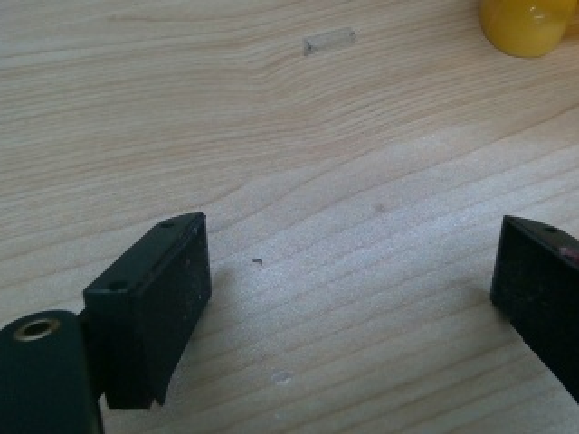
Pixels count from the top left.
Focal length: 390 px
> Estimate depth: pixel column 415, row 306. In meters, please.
About 0.100 m from the camera.
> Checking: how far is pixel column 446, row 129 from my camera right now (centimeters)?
The camera is 12.7 cm from pixel column 446, row 129.
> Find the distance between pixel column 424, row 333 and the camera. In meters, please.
It's 0.096 m away.
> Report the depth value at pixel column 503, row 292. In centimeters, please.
Estimated at 9.2 cm.
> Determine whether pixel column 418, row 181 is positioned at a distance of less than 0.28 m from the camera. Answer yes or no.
Yes
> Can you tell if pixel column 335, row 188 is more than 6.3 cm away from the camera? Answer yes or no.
Yes
